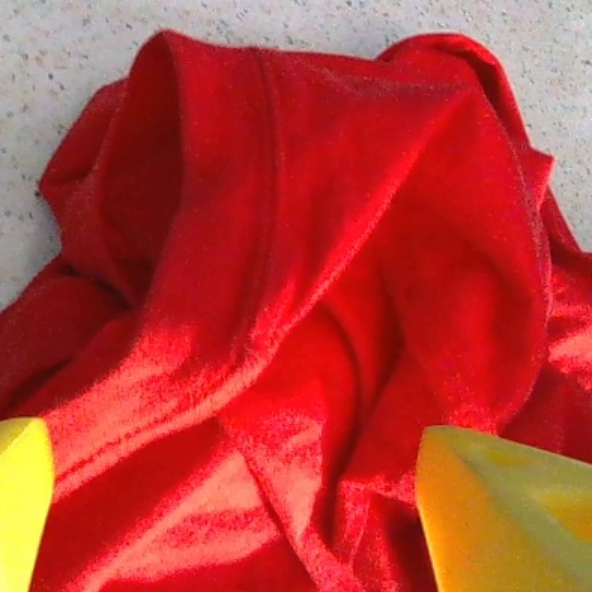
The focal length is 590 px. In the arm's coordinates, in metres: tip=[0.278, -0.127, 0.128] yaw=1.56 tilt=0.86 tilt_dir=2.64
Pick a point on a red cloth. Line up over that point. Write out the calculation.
Red cloth: pixel (320, 262)
Going straight down, the gripper lands at: (162, 441)
Error right in the image ≈ 0.024 m
Error up in the image ≈ 0.035 m
Image right, in the arm's axes = (cos(yaw), sin(yaw)) = (cos(1.56), sin(1.56)) = (0.011, 1.000)
Image up, in the arm's axes = (-sin(yaw), cos(yaw)) = (-1.000, 0.011)
Move = error right × image right + error up × image up = 0.024 × (0.011, 1.000) + 0.035 × (-1.000, 0.011) = (-0.035, 0.024) m
New position = tip + move = (0.278, -0.127) + (-0.035, 0.024) = (0.243, -0.103) m
Length of the move = √((-0.035)² + 0.024²) = 0.042 m
Lined up before the move (within 0.02 m)? 0.042 ≥ 0.02, so no
